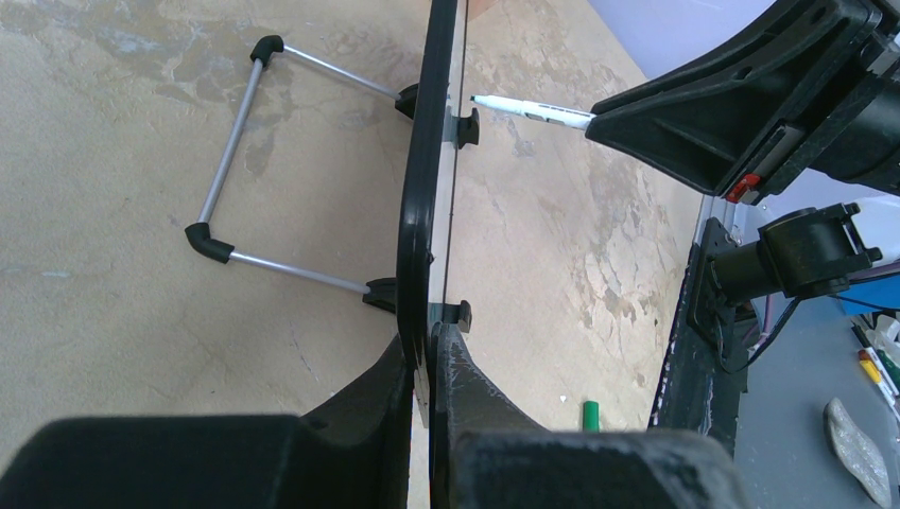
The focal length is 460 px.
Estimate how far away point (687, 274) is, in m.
0.537
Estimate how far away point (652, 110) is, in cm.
24.5
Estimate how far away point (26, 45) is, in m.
0.224
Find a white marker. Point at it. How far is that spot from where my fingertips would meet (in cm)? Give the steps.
Where the fingertips would meet: at (432, 336), depth ≈ 14.8 cm
White marker: at (567, 117), depth ≈ 26.8 cm
Ahead = object depth − fingertip depth = 26.8 − 14.8 = 12.0 cm
Right of the fingertips ≈ 7.3 cm
Down from the fingertips ≈ -10.8 cm
Total distance = √(ahead² + right² + down²) = √(12.0² + 7.3² + (-10.8)²) = 17.7 cm
